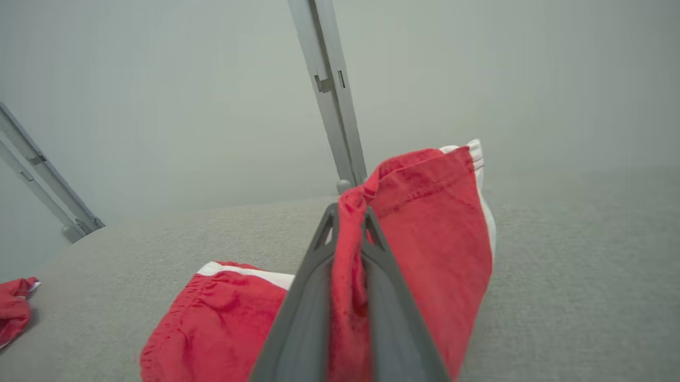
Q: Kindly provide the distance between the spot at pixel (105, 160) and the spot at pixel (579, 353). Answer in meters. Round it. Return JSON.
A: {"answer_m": 1.11}
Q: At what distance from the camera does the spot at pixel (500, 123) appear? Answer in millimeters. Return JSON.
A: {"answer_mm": 549}
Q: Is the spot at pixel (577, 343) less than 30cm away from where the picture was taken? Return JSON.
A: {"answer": true}
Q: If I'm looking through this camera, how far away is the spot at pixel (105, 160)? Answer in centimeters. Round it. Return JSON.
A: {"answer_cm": 80}
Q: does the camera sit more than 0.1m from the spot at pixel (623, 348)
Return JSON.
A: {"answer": true}
